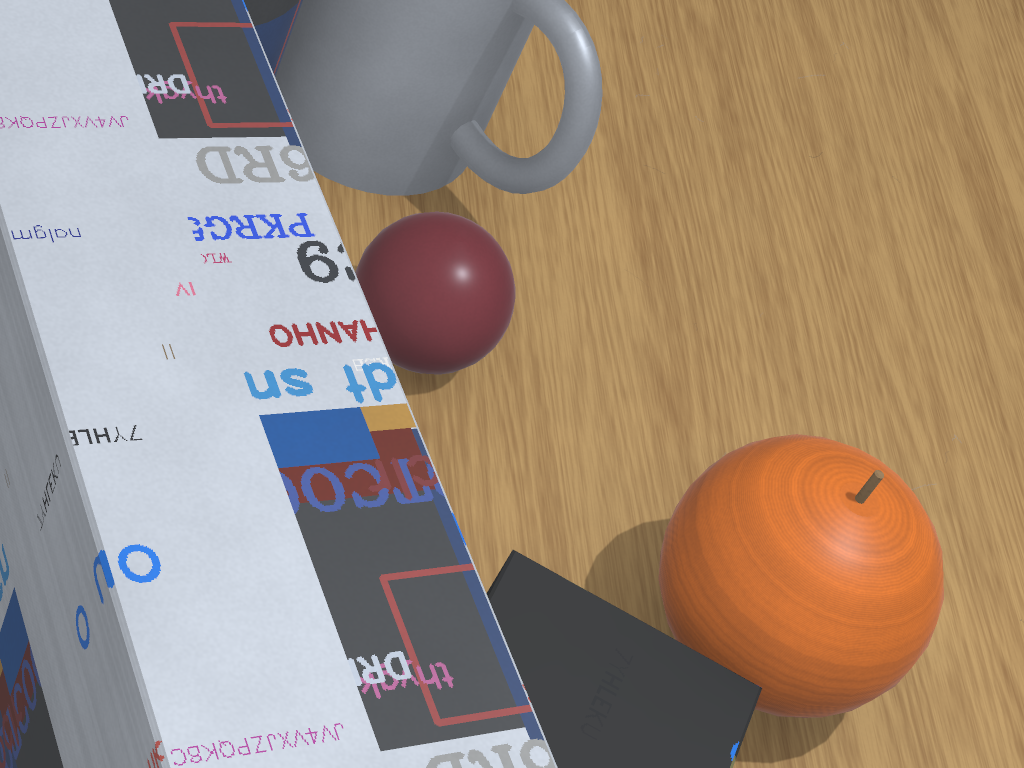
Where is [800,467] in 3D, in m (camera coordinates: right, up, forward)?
(0.069, -0.020, 0.512)

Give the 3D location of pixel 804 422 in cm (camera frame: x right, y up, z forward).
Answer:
(8.4, -1.1, 61.5)

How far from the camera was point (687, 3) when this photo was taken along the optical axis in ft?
2.38

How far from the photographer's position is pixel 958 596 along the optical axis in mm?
592

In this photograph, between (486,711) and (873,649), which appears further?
(873,649)

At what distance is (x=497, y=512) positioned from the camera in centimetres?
55.4

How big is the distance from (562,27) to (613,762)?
19.6 centimetres

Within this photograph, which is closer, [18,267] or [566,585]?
[18,267]

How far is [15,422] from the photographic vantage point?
343 mm

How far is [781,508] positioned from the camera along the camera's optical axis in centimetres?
50.4

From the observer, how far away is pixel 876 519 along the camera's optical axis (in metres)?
0.51

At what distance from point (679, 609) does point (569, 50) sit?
150mm

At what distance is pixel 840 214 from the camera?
2.238 ft

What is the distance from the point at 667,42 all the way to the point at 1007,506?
19.5cm

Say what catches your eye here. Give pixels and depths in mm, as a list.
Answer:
- ball (437, 291): 544 mm

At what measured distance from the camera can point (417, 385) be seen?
0.57 metres

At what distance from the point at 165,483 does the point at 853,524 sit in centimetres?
22.6
